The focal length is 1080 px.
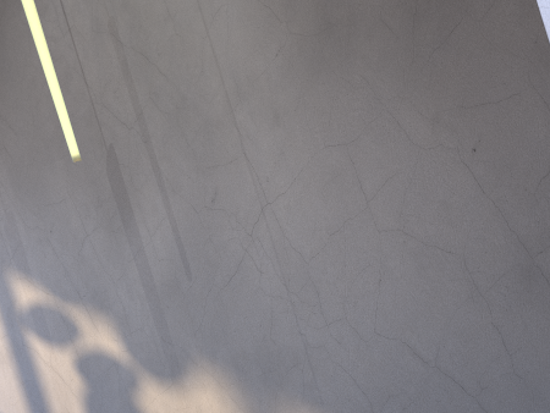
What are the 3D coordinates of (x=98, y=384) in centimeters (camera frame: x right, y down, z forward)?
(-97, 98, 602)

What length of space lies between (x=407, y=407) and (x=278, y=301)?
0.81 metres

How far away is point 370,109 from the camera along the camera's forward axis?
13.3 feet

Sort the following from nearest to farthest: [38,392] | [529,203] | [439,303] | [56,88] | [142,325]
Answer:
[529,203], [439,303], [56,88], [142,325], [38,392]

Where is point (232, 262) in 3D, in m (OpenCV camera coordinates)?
(-0.19, 0.25, 4.87)

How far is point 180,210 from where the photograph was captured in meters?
5.11

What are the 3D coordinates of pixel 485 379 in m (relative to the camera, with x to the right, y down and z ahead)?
(0.76, 0.62, 3.83)

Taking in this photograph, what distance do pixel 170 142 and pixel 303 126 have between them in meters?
0.93

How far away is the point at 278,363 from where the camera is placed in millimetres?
4751

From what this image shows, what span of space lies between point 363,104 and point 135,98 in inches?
60.0

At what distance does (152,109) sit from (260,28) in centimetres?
90

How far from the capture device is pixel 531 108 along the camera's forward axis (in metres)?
3.49

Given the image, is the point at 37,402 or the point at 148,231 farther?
the point at 37,402

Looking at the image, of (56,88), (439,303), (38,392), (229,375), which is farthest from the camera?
(38,392)

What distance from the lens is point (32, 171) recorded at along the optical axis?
6127 millimetres

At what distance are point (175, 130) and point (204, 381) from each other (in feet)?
3.97

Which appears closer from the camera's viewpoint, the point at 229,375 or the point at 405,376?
the point at 405,376

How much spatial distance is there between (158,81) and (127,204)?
71 cm

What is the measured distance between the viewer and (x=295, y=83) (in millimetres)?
4343

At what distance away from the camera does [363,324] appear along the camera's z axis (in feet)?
14.0

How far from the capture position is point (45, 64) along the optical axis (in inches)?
186

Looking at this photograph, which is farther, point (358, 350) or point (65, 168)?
point (65, 168)

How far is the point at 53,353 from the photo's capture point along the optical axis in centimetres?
635
